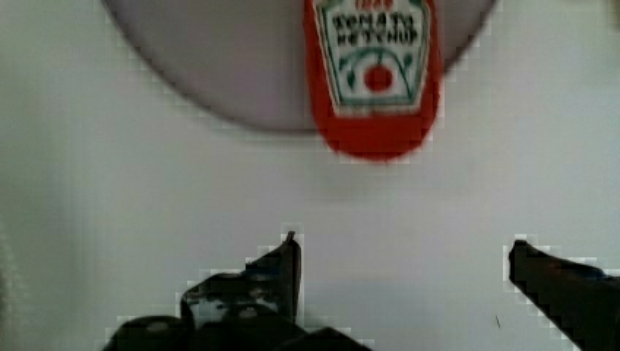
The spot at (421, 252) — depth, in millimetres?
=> 259
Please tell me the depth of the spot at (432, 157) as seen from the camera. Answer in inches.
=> 11
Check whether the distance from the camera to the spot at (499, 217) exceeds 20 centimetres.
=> yes
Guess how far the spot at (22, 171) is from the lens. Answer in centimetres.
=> 27
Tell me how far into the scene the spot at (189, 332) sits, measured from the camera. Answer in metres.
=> 0.10
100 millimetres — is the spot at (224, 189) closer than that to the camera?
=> no
